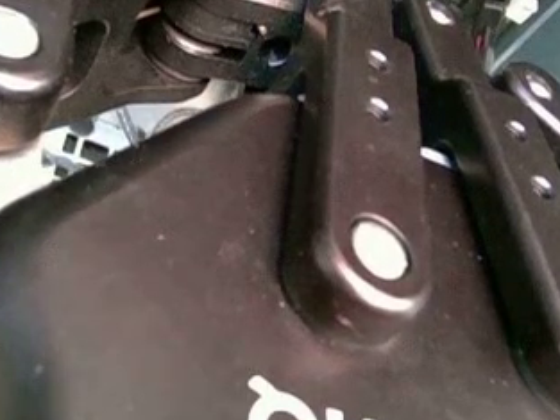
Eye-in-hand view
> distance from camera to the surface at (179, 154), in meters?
I'd estimate 0.070m.
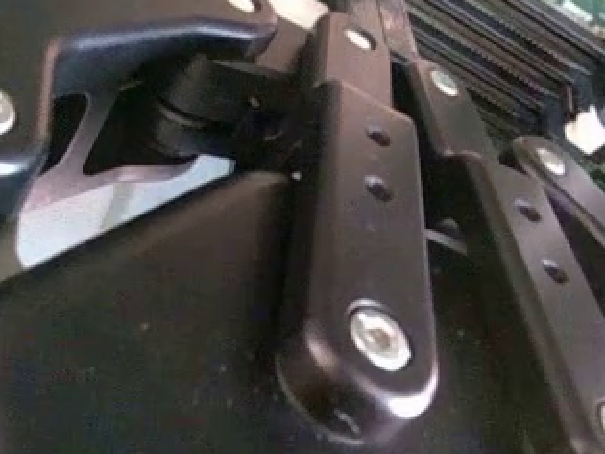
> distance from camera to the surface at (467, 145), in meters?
I'd estimate 0.104m.
